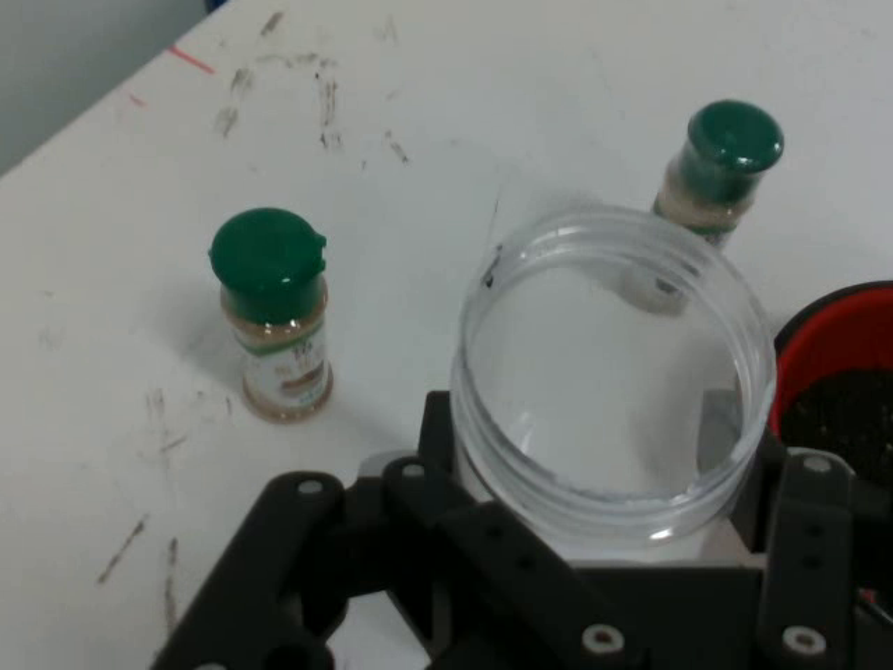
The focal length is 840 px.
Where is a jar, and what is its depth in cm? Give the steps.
Position in the image: (268, 264)
Opposite edges: (228, 317), (324, 312)
Size in the image = sqrt((324 - 228)^2 + (317 - 312)^2) = 96 px
Physical size ≈ 3.3 cm
Distance = focal length * physical size / size in the image = 840 * 3.3 / 96 = 28.9 cm
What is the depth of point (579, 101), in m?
0.475
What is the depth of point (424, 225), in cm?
42.0
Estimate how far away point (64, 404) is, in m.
0.355
